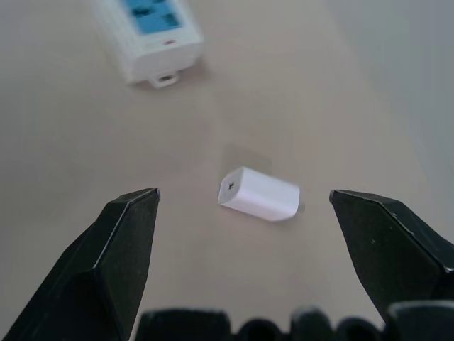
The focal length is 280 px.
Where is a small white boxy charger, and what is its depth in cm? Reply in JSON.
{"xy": [262, 195], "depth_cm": 19.1}
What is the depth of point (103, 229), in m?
0.066
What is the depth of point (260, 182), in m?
0.193
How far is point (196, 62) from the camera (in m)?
0.237
